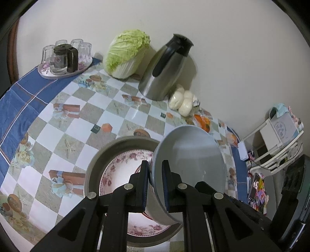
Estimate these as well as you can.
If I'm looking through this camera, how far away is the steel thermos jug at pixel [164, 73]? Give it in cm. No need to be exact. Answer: 38 centimetres.
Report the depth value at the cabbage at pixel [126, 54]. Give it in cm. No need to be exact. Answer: 33 centimetres.
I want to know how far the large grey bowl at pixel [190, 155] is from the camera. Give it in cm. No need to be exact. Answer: 16 centimetres.
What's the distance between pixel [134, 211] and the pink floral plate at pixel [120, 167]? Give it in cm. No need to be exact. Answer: 16 centimetres.
